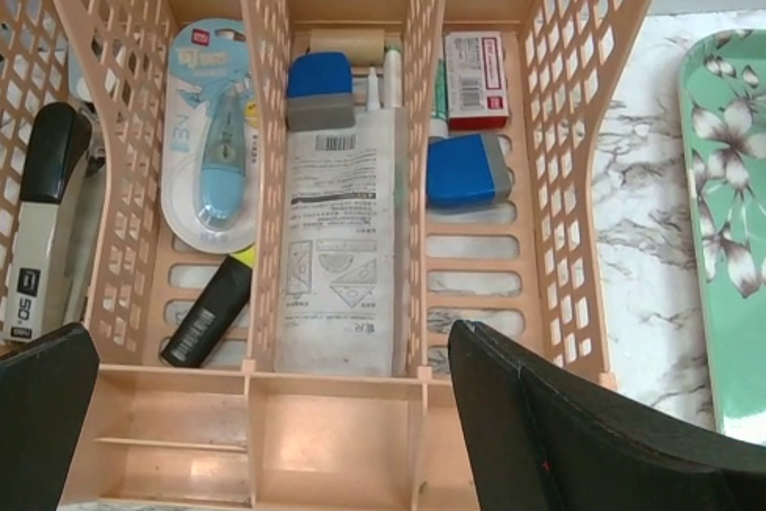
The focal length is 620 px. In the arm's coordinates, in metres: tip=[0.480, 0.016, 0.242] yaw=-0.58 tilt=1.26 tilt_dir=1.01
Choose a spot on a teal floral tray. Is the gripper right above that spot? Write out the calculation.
Teal floral tray: at (738, 79)
Where the gripper would land: (310, 429)
Gap right in the picture: about 0.289 m
Gap up in the picture: about 0.222 m
Picture right, in the arm's axes = (cos(yaw), sin(yaw)) = (cos(-0.58), sin(-0.58)) = (0.836, -0.548)
Picture up, in the arm's axes = (-sin(yaw), cos(yaw)) = (0.548, 0.836)
Move = gap right * picture right + gap up * picture up = 0.289 * (0.836, -0.548) + 0.222 * (0.548, 0.836) = (0.363, 0.027) m
Target = tip + move = (0.480, 0.016) + (0.363, 0.027) = (0.843, 0.043) m
Distance to move = sqrt(0.363^2 + 0.027^2) = 0.364 m
Lined up (within 0.02 m)? 0.364 >= 0.02, so no
